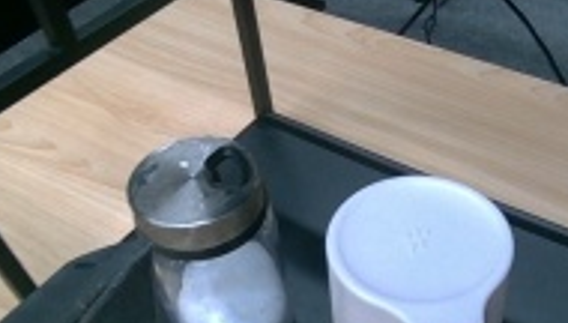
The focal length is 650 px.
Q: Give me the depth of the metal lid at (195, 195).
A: 26.2 cm.
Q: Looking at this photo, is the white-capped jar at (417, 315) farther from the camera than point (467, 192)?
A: No.
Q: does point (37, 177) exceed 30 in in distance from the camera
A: No.
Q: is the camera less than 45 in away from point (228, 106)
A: Yes.
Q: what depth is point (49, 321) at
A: 7.3 cm.
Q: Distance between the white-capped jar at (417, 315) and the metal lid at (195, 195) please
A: 11.3 cm.
